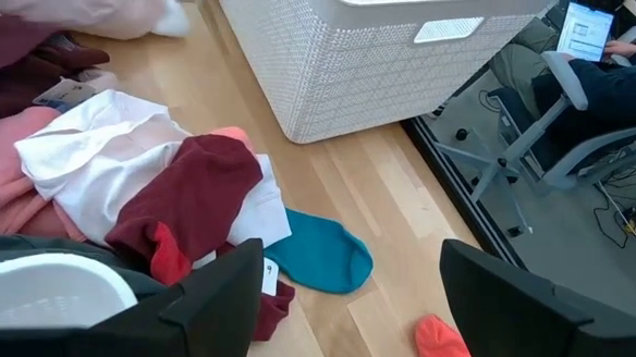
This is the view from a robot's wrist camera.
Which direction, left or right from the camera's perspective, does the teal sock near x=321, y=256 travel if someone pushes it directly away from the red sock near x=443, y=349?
Left

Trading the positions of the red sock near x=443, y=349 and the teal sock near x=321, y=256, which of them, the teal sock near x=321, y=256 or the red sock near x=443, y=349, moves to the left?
The red sock

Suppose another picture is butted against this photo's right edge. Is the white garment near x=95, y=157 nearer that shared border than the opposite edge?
No

